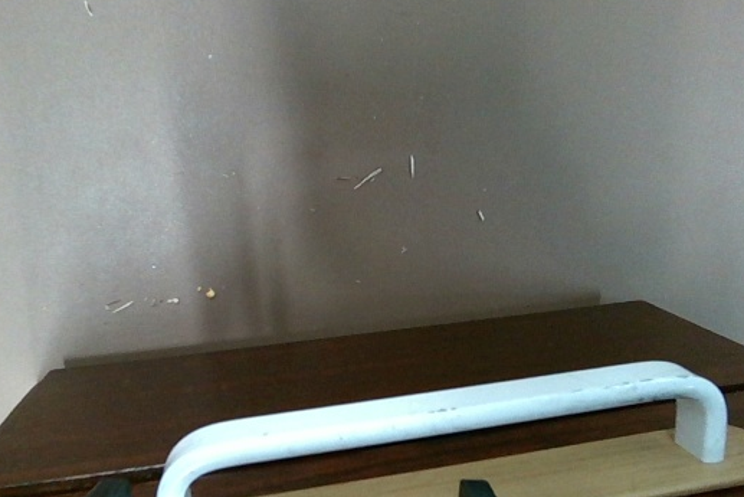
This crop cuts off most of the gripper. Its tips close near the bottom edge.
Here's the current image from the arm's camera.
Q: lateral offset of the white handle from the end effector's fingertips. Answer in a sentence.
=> To be in line with the white handle, the fingertips should slide 16 mm right.
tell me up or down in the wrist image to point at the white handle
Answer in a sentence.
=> Judging by the wrist camera, the tool tip reaches alignment with the white handle by moving up.
